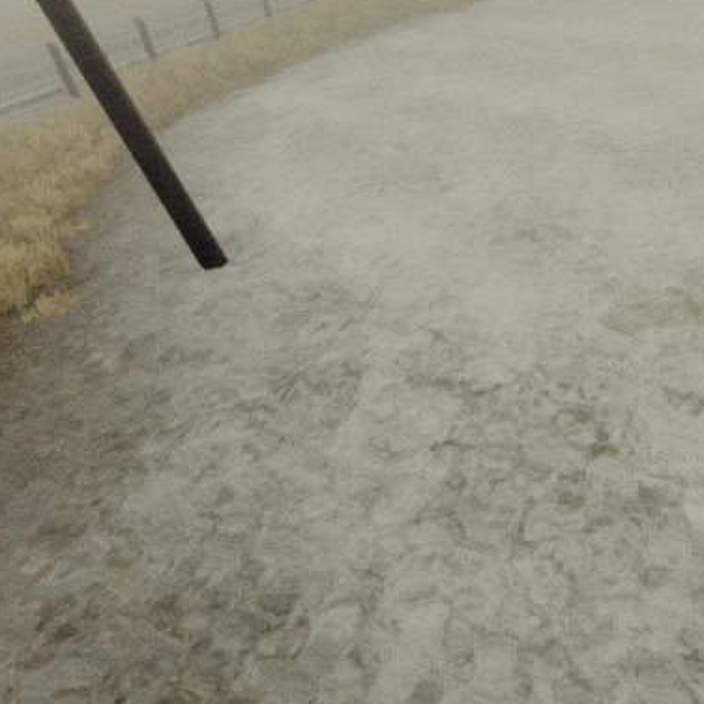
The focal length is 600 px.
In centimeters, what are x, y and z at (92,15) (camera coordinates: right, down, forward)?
(-1008, -1341, 2655)

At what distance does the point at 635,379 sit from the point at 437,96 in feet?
28.1

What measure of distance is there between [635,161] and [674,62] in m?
5.10

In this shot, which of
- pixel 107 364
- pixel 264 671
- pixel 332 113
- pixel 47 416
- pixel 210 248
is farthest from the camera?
pixel 332 113

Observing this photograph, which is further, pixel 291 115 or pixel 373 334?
pixel 291 115

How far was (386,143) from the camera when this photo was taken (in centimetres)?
949

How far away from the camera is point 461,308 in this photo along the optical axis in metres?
5.44

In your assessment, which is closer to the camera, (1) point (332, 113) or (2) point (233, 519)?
(2) point (233, 519)

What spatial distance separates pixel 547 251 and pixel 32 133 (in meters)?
8.58

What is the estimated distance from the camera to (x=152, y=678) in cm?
318

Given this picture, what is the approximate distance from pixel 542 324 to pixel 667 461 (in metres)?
1.76

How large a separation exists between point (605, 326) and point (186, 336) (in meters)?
3.78

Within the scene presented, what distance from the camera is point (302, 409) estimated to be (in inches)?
185

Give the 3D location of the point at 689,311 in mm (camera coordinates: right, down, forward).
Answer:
(2906, -348, 4777)

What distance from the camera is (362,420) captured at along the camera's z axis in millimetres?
4464

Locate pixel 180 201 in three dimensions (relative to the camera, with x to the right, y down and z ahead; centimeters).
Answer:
(-166, -150, 645)

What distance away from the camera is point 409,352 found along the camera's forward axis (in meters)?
5.03

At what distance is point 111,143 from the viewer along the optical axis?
10.5 m

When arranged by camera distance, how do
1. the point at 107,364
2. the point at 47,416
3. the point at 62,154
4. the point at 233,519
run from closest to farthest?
the point at 233,519
the point at 47,416
the point at 107,364
the point at 62,154

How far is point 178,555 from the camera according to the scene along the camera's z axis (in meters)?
3.79

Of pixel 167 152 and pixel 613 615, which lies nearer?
pixel 613 615

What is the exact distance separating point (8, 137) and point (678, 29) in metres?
13.9

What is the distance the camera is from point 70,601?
3.68m
